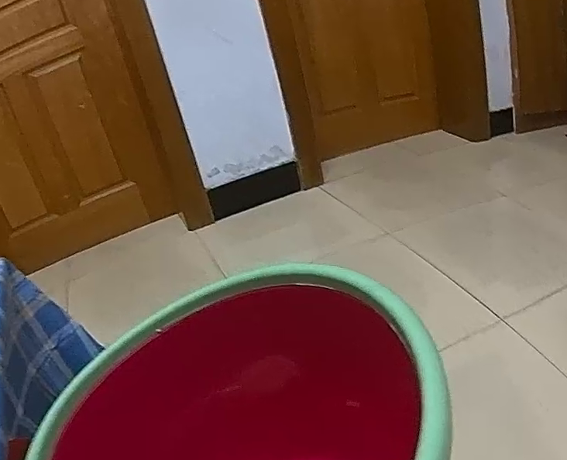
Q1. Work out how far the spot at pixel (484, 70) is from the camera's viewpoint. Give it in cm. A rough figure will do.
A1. 193cm

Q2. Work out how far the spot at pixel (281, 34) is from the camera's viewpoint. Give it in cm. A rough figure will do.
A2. 157cm

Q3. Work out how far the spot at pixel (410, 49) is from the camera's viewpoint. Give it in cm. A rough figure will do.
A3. 204cm

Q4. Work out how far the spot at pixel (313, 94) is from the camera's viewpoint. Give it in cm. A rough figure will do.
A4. 193cm

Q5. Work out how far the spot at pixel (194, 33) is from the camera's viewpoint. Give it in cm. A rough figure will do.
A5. 145cm

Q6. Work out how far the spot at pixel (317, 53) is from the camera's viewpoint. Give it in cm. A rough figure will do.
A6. 187cm

